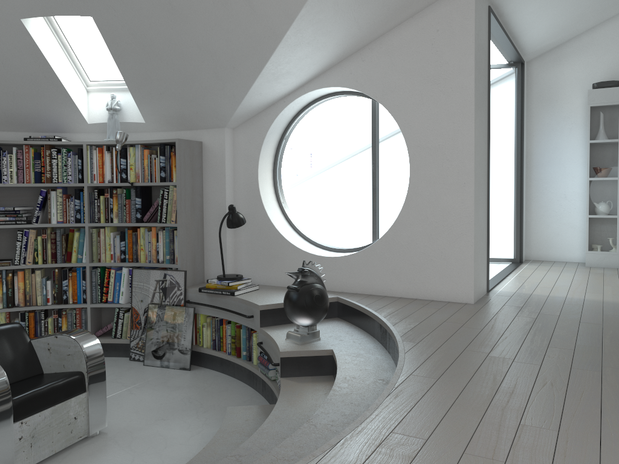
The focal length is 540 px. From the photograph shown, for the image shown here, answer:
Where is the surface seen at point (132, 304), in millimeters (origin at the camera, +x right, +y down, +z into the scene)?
(-1654, 832, 5013)

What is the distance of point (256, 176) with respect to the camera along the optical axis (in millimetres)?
5013

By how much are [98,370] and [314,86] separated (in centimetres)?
283

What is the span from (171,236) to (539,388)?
3.54 meters

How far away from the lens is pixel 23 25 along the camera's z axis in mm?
4207

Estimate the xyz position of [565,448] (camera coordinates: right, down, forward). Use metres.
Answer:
(0.85, 0.77, 1.78)

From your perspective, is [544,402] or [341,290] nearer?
[544,402]

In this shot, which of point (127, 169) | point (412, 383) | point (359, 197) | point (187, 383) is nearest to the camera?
point (412, 383)

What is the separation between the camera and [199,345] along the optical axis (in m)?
4.86

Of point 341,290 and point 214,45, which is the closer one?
point 214,45

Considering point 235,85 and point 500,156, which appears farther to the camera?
point 500,156

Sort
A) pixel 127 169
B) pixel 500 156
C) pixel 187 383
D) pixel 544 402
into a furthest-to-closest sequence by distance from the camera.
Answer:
1. pixel 500 156
2. pixel 127 169
3. pixel 187 383
4. pixel 544 402

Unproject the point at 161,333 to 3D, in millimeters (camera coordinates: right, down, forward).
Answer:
(-1334, 1065, 4837)

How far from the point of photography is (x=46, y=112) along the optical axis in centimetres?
506

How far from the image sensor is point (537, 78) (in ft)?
21.6

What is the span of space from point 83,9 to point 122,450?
3.15 meters

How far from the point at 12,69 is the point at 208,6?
6.61ft

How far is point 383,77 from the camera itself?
437 centimetres

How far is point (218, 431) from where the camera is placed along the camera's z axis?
311cm

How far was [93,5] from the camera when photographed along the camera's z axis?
4.00 meters

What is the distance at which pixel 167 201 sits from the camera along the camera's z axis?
4.95m

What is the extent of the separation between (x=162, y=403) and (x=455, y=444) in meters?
2.74

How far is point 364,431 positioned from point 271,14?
9.13 ft
